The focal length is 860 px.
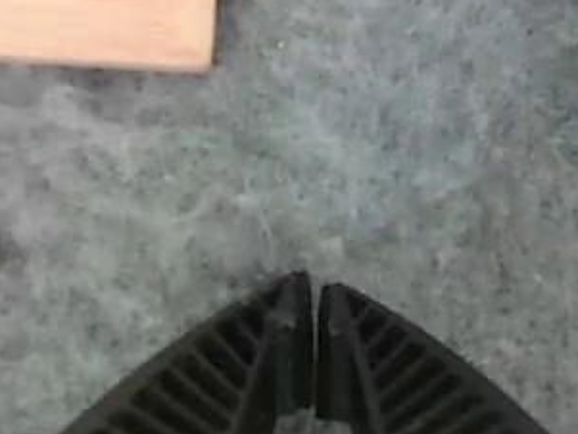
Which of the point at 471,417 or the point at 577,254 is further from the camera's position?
the point at 577,254

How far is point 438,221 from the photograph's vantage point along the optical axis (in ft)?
0.429

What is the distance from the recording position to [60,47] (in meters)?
0.117

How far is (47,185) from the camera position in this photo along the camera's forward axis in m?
0.123

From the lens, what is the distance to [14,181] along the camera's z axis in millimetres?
123

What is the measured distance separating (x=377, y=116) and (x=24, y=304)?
56mm

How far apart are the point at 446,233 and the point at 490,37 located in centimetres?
3.1

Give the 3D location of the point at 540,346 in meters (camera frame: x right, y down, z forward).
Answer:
(0.040, 0.021, 0.135)

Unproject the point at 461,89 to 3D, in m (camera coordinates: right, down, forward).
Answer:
(0.026, -0.019, 0.129)

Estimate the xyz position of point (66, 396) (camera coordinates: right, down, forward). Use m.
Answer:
(-0.030, 0.025, 0.126)

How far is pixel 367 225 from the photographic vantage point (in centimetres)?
12.9

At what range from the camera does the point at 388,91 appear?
0.421ft

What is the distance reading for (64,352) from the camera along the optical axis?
0.411ft

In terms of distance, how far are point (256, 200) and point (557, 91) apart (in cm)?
5.0

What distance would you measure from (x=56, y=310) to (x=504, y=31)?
0.077 metres

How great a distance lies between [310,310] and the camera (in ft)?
0.409

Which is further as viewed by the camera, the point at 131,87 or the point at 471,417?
the point at 131,87

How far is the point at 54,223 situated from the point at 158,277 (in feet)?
0.052

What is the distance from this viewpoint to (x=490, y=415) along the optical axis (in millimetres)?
96
